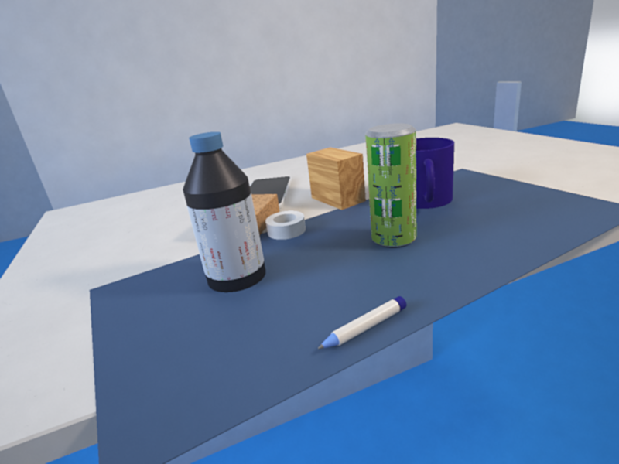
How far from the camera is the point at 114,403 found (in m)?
0.290

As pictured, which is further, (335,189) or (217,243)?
(335,189)

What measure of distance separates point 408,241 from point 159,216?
1.377 ft

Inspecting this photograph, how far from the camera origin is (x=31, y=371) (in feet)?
1.099

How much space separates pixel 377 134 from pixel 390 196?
67mm

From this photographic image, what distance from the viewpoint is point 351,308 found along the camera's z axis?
0.360m

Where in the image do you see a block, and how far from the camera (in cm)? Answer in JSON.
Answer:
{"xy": [336, 177], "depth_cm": 56.5}

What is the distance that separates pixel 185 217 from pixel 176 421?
1.358 feet

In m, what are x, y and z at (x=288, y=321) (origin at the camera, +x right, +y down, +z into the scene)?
(-0.019, 0.081, 0.354)

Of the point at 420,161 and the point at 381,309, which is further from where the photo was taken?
the point at 420,161

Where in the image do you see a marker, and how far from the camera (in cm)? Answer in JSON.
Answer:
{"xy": [364, 322], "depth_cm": 32.4}

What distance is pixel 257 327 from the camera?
13.83 inches

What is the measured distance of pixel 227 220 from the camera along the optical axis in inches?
14.92

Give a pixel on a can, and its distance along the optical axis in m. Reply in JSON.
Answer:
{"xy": [392, 184], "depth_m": 0.419}

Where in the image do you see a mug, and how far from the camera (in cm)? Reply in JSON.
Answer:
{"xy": [441, 172], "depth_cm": 52.8}

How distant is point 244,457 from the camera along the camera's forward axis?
1.241m

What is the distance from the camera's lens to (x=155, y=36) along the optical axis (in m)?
0.814

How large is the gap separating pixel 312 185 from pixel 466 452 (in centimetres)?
102.0

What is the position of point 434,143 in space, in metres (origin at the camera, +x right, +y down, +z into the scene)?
(0.185, -0.131, 0.579)

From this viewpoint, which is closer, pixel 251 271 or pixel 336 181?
pixel 251 271

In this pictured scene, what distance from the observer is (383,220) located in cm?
44.1
